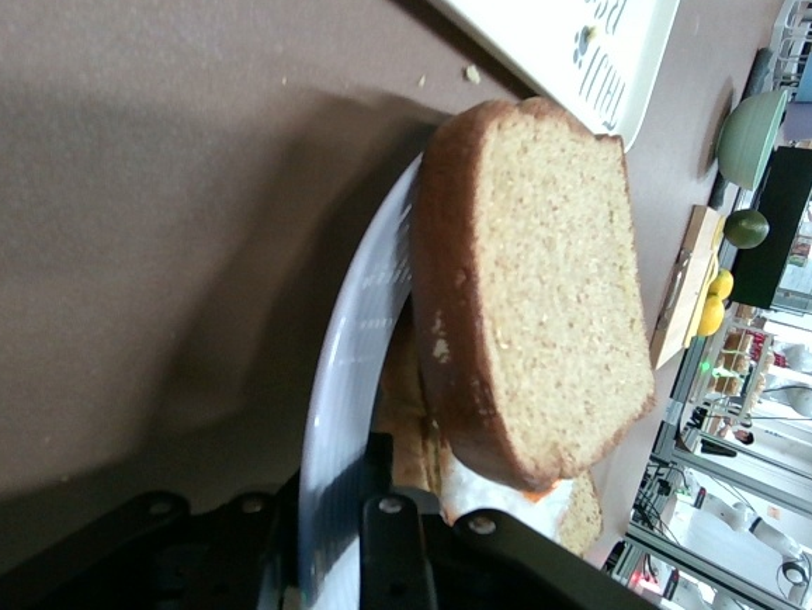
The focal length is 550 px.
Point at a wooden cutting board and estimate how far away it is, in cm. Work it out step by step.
Location: (696, 269)
Endpoints: (665, 362), (715, 210)
Size in the image = √((715 - 665)² + (362 - 210)²) = 160 px
Physical size ≈ 24.1 cm
Depth = focal length · physical size / size in the image = 550 · 24.1 / 160 = 82.8 cm
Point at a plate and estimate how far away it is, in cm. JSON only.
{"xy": [374, 293], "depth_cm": 13.4}
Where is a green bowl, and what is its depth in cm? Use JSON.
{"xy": [749, 131], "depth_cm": 69.9}
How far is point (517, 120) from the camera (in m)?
0.16
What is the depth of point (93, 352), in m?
0.11
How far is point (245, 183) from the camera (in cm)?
13.3
